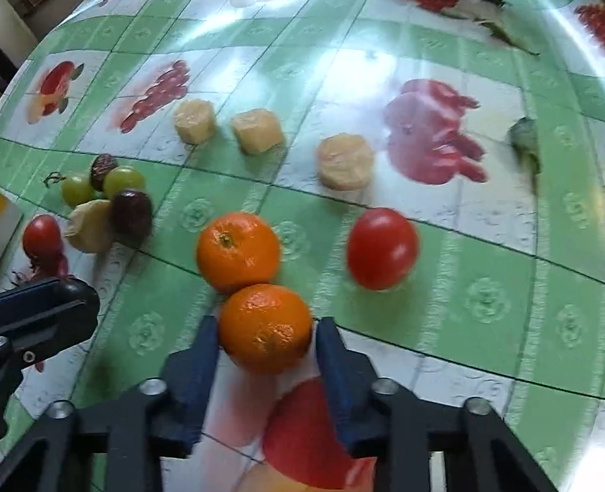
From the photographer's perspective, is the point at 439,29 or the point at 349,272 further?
the point at 439,29

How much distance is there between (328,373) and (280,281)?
5.9 centimetres

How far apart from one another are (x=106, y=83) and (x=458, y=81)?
13.10 inches

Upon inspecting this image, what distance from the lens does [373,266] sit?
4.75 inches

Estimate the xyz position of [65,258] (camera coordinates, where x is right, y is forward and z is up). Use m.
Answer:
(-0.161, 0.174, -0.009)

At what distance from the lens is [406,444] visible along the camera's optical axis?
0.058 metres

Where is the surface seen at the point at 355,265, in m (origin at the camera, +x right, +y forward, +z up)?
(0.021, 0.126, -0.008)

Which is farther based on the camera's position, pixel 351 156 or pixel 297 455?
pixel 351 156

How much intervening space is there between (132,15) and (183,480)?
0.452 metres

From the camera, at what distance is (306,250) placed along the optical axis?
14.9 centimetres

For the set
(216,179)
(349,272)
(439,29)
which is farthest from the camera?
(439,29)

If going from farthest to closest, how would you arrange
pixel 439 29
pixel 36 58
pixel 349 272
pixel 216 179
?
pixel 36 58 > pixel 439 29 > pixel 216 179 > pixel 349 272

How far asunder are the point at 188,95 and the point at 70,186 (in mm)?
113

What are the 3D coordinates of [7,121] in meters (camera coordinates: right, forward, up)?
(-0.391, 0.265, 0.173)

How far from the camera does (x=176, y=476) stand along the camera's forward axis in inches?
4.35

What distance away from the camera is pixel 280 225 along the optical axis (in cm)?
15.7

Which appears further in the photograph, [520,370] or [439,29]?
[439,29]

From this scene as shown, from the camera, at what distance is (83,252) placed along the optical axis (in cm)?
15.7

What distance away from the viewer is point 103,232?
0.158 metres

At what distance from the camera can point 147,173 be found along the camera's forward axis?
0.188 meters

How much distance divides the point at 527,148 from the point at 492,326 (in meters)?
0.109

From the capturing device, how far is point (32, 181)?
0.738 feet
